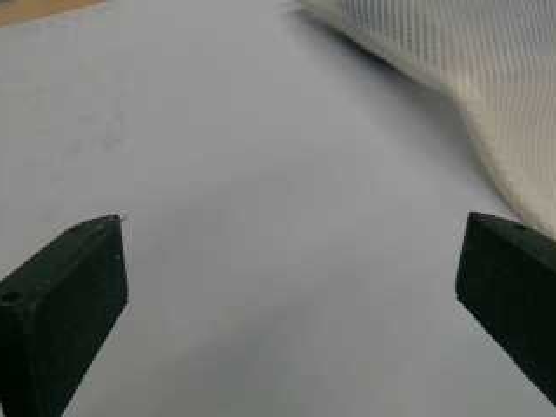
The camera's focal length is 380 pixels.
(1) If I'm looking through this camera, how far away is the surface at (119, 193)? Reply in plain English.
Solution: About 18.2 cm.
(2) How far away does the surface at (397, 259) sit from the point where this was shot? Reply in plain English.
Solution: The depth is 15.7 cm.
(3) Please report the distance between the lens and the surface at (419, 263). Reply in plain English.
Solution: That's 15.5 cm.
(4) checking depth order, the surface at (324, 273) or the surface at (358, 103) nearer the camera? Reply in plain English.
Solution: The surface at (324, 273) sits closer.
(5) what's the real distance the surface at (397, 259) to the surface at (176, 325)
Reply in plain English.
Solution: roughly 9.2 cm
